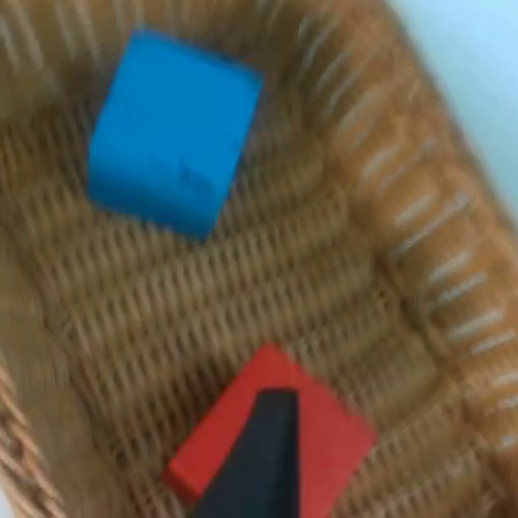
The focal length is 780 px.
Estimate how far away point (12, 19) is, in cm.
28.6
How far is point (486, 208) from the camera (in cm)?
29.1
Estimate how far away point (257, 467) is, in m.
0.089
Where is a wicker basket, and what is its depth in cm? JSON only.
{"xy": [364, 251], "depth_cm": 33.2}
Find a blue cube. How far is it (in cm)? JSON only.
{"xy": [175, 117], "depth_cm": 27.2}
